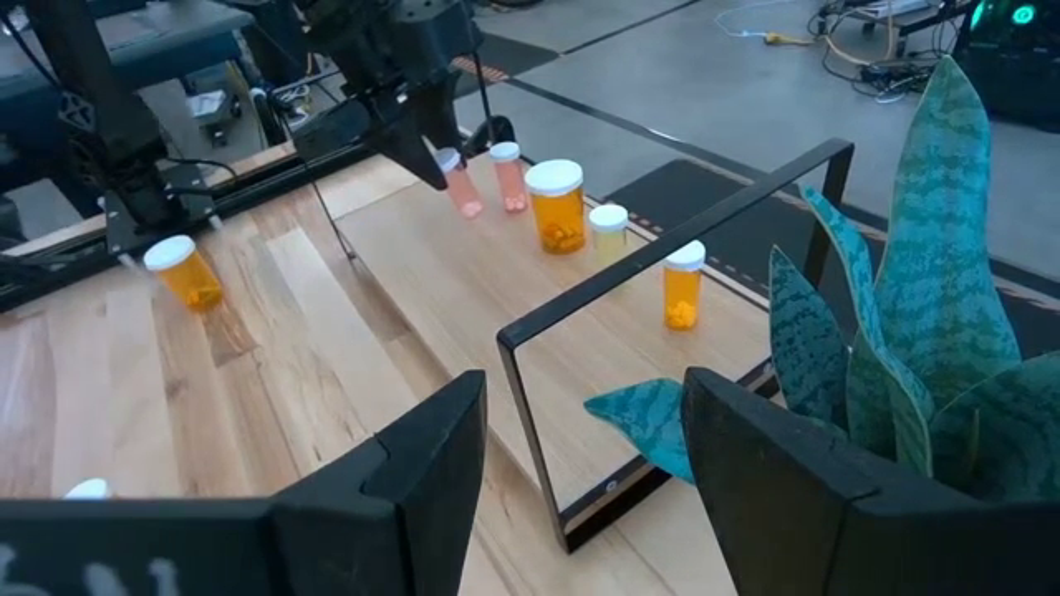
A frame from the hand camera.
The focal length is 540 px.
Q1. Would it be wrong to deny that the small pinkish bottle at pixel x=461, y=191 is to the left of the small orange bottle at pixel x=174, y=259, from the camera's perspective?
A1. no

Q2. If the small orange bottle at pixel x=174, y=259 were in the middle of the frame, which direction, left or right, would the camera turn to put the small pinkish bottle at pixel x=461, y=191 there instead?
A2. right

